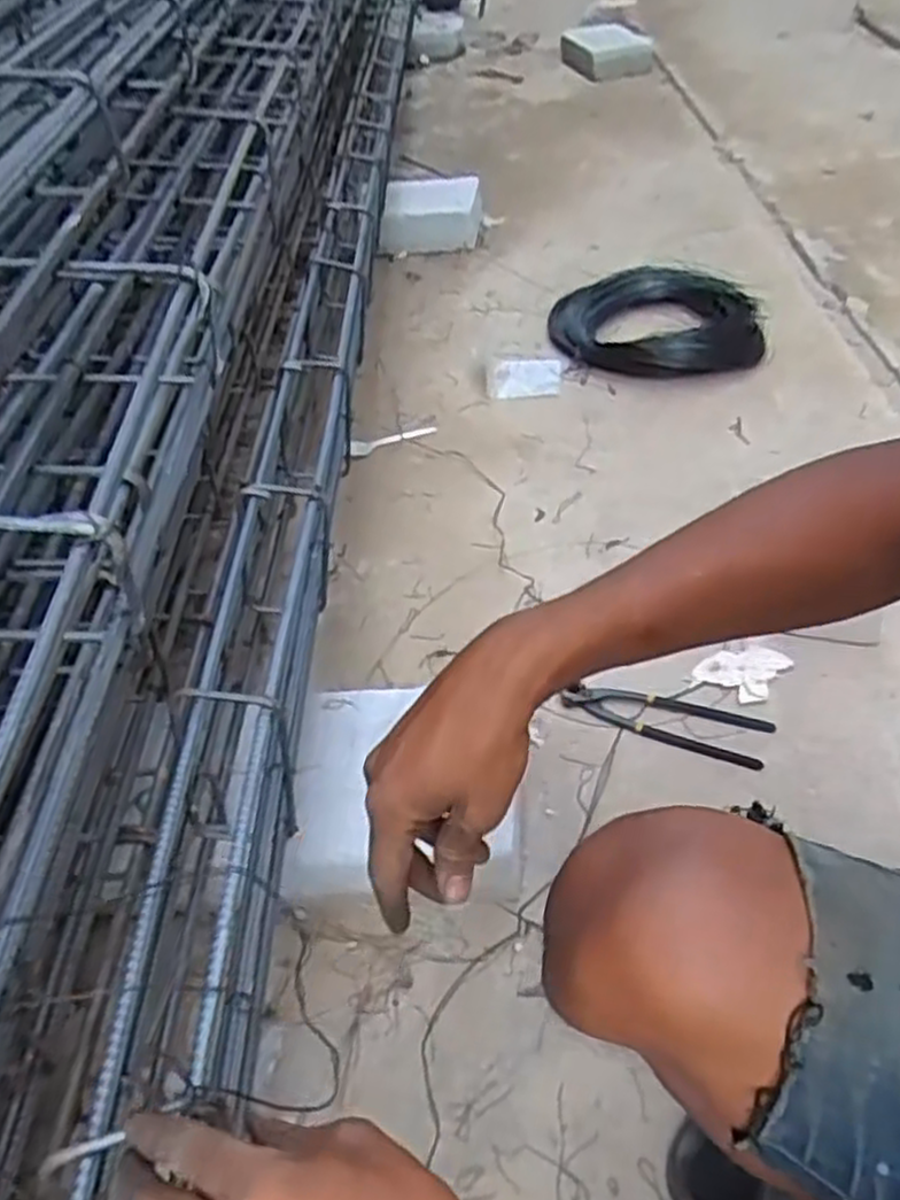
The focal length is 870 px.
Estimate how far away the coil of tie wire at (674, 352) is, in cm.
144.0
